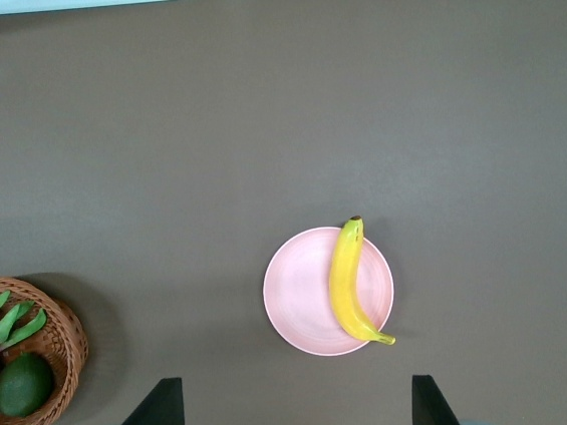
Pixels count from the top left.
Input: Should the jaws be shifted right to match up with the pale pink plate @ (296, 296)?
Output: No
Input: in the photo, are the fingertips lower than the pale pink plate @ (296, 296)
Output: Yes.
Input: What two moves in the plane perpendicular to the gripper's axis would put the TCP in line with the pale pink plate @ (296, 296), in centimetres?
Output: The sideways and vertical offset from the gripper's axis to the pale pink plate @ (296, 296) is 2.7 cm left and 7.6 cm down.
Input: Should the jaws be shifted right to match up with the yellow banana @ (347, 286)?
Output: Yes
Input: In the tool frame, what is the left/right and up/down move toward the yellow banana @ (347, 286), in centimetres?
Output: The in-plane displacement from the gripper axis to the yellow banana @ (347, 286) amounts to 5.0 cm right and 5.4 cm down.
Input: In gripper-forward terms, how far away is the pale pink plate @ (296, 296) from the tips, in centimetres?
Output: The pale pink plate @ (296, 296) is 43.7 cm ahead.
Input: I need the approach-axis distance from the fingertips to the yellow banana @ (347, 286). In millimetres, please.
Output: Roughly 413 mm.
